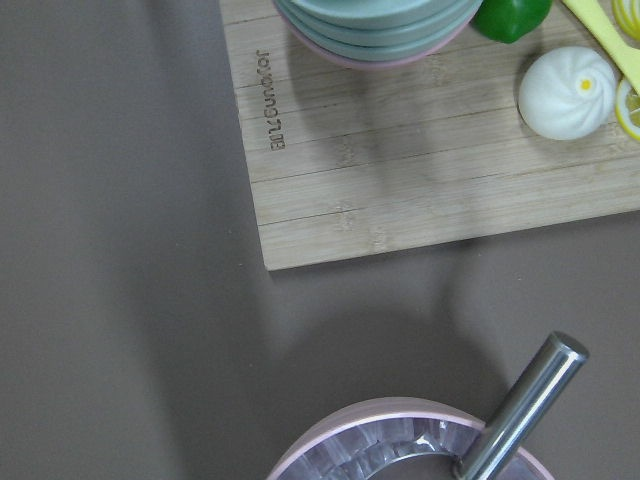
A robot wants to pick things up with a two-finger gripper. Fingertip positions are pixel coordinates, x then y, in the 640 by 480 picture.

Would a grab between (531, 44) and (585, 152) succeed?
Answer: Yes

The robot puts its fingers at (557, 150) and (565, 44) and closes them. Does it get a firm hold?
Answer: Yes

